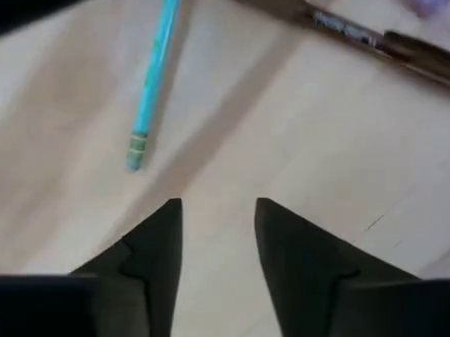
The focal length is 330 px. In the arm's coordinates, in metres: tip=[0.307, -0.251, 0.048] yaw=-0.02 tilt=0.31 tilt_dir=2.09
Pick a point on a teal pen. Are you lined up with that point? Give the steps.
Teal pen: at (146, 113)
Going straight down, the gripper lands at: (230, 186)
Gap right in the image ≈ -0.042 m
Gap up in the image ≈ 0.037 m
Image right, in the arm's axes = (cos(yaw), sin(yaw)) = (cos(-0.02), sin(-0.02)) = (1.000, -0.020)
Image up, in the arm's axes = (-sin(yaw), cos(yaw)) = (0.020, 1.000)
Move = gap right × image right + gap up × image up = -0.042 × (1.000, -0.020) + 0.037 × (0.020, 1.000) = (-0.041, 0.038) m
New position = tip + move = (0.307, -0.251) + (-0.041, 0.038) = (0.266, -0.213) m
Length of the move = √((-0.041)² + 0.038²) = 0.056 m
Lined up (within 0.02 m)? 0.056 ≥ 0.02, so no
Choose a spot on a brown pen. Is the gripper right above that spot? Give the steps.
Brown pen: at (427, 59)
Going straight down, the gripper lands at: (230, 186)
Gap right in the image ≈ 0.085 m
Gap up in the image ≈ 0.059 m
Image right, in the arm's axes = (cos(yaw), sin(yaw)) = (cos(-0.02), sin(-0.02)) = (1.000, -0.020)
Image up, in the arm's axes = (-sin(yaw), cos(yaw)) = (0.020, 1.000)
Move = gap right × image right + gap up × image up = 0.085 × (1.000, -0.020) + 0.059 × (0.020, 1.000) = (0.086, 0.057) m
New position = tip + move = (0.307, -0.251) + (0.086, 0.057) = (0.393, -0.194) m
Length of the move = √(0.086² + 0.057²) = 0.103 m
Lined up (within 0.02 m)? 0.103 ≥ 0.02, so no
